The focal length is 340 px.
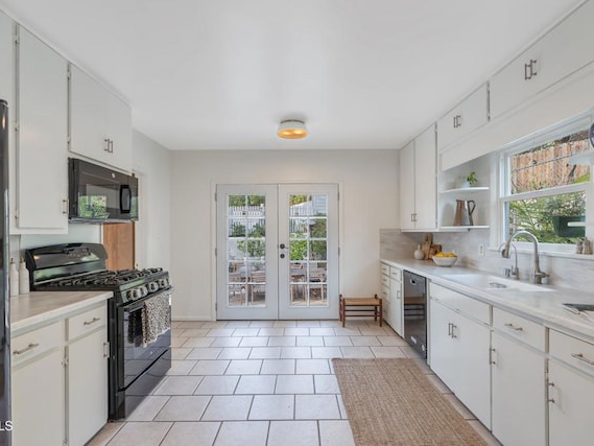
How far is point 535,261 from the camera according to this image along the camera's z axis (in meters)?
2.39

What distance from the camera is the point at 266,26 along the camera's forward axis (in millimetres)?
1864

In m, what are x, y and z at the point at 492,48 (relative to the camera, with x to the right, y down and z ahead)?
(1.20, -1.07, 2.07)

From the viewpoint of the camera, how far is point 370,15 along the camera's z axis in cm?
176

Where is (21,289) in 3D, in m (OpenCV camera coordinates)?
(-1.70, 0.41, 2.15)

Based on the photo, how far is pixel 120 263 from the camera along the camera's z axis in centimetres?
391

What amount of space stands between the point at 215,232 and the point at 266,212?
76cm

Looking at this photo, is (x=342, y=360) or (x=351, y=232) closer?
(x=342, y=360)

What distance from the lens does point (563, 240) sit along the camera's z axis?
7.67 feet

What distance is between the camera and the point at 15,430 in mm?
1509

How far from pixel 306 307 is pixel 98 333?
118 inches

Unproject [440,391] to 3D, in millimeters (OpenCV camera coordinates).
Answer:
(1127, 1323, 2672)

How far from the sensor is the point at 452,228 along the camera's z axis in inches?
134

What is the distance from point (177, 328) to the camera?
4.42m

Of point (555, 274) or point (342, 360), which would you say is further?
point (342, 360)

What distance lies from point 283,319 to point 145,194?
239 centimetres

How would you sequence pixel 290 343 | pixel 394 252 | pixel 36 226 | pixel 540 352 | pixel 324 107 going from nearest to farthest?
1. pixel 540 352
2. pixel 36 226
3. pixel 324 107
4. pixel 290 343
5. pixel 394 252

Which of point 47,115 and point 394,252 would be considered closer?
point 47,115

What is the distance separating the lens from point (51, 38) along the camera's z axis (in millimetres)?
2009

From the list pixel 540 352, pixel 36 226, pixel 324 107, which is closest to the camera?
pixel 540 352

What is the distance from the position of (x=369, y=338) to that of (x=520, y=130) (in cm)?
268

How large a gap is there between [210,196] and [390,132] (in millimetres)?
2520

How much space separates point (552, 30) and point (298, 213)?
3365 mm
